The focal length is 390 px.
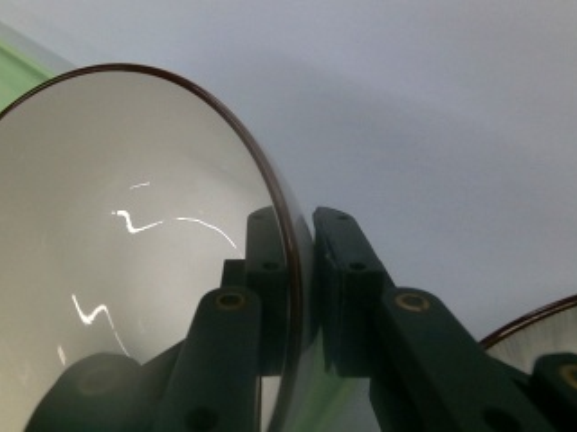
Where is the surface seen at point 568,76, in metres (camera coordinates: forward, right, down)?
(0.138, 0.094, -0.047)

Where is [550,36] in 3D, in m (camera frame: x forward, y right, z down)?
(0.142, 0.091, -0.063)

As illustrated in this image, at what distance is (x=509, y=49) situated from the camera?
0.145m

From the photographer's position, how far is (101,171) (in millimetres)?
128

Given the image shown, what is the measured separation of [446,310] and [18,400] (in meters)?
0.140

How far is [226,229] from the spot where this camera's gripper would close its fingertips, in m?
0.027

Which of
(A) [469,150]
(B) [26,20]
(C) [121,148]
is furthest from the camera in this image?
(B) [26,20]

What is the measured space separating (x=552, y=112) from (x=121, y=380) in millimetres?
150

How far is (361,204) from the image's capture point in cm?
14.4

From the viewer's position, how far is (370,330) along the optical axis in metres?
0.074

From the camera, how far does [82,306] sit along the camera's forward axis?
0.140 metres

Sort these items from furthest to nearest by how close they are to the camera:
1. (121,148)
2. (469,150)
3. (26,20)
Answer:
(26,20), (469,150), (121,148)

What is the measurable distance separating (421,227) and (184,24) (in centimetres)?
14.5

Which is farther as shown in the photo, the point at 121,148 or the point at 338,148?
the point at 338,148

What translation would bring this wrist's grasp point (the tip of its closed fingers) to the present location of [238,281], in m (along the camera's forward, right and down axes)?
(-0.035, -0.011, 0.007)

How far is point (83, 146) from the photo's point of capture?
0.392ft

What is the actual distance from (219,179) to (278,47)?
0.259 feet

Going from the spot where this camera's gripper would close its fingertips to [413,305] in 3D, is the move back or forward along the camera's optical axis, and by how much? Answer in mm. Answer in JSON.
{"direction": "back", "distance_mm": 43}

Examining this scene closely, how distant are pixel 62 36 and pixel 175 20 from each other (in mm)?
72

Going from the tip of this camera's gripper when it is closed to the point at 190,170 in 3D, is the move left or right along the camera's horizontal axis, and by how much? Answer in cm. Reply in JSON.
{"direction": "left", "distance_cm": 3.3}

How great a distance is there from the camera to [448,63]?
14.9 cm

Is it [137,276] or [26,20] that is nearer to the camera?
[137,276]

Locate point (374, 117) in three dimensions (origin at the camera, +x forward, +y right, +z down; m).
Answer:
(0.151, 0.032, -0.037)

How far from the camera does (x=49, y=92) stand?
10.6 cm

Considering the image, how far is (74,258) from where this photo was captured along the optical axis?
0.140m

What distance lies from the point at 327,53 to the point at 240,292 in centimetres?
12.5
